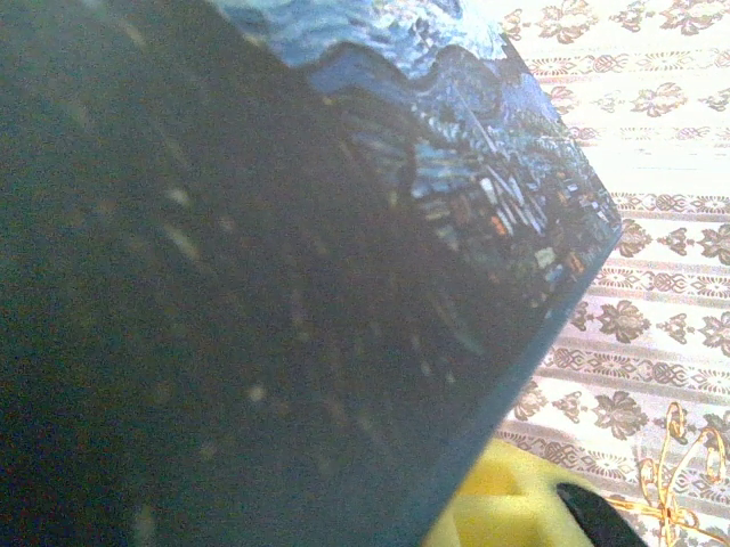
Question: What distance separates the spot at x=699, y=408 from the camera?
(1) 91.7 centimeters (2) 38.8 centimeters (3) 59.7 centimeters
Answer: 3

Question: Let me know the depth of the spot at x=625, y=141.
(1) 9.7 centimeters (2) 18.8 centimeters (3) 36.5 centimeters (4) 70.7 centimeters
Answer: 4

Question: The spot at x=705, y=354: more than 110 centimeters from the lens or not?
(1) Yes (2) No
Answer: 2

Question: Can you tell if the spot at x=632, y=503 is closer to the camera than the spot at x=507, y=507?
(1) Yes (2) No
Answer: 2

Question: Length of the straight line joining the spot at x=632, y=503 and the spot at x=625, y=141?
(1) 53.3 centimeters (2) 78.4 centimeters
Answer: 1

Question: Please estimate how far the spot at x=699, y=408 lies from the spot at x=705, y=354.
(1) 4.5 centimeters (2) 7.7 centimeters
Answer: 2

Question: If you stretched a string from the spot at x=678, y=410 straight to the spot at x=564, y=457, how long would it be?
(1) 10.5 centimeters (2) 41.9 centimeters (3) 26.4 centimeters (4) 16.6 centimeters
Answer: 4

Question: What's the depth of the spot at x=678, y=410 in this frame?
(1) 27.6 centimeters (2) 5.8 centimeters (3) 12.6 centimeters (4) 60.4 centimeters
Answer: 4

